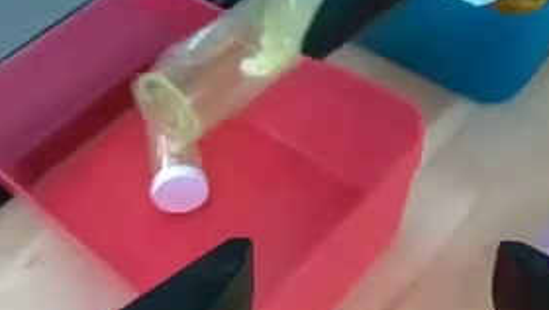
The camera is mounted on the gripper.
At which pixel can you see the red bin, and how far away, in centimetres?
[273, 197], 32.1 centimeters
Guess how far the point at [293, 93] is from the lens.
Approx. 31.2 centimeters
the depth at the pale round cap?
Approx. 30.5 centimeters
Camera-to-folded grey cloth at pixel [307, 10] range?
Can't see any folded grey cloth
